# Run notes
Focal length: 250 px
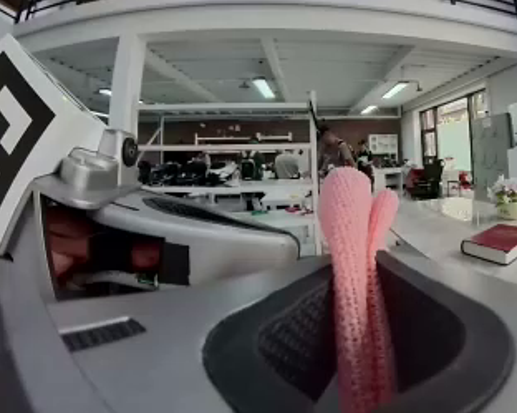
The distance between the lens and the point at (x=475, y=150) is 10.2 feet.
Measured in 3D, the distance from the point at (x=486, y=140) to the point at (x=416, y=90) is 6.2 feet.
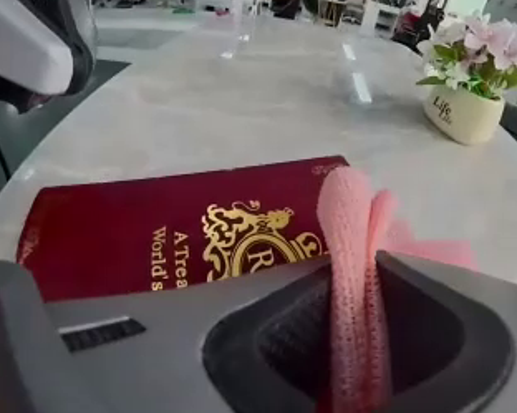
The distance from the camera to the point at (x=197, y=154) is 0.9 feet.
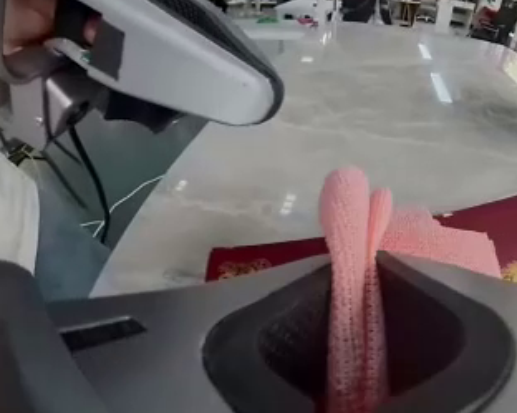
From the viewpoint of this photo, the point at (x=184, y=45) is 0.3 feet away.
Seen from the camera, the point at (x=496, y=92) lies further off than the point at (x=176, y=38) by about 0.6 feet.
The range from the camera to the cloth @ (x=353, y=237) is 0.3 feet.
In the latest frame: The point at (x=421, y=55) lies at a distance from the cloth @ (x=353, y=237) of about 1.7 feet.
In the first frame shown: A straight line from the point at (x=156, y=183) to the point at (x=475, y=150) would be 15.5 feet long.
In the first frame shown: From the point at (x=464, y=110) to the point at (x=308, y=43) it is 11.8 feet.
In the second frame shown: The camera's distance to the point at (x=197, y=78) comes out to 1.2 feet.
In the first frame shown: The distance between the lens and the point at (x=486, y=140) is 9.0 feet.
